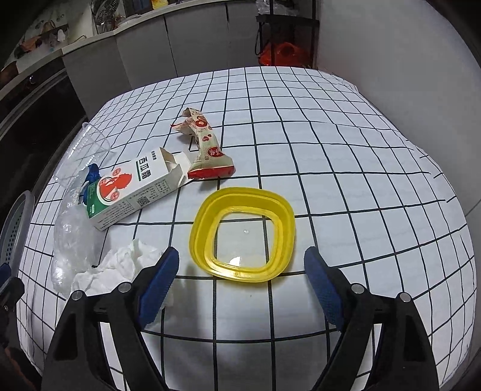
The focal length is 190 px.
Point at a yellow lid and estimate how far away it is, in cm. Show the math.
Position in the image: (248, 200)
Endpoints: (192, 226), (293, 242)
Span in pixels = sqrt((293 - 192)^2 + (242 - 226)^2) = 102 px
Physical span ≈ 7.4 cm
Distance = focal length * physical span / span in pixels = 190 * 7.4 / 102 = 13.8 cm
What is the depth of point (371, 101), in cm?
35.0
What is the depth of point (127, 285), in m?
0.07
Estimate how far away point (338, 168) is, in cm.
17.5
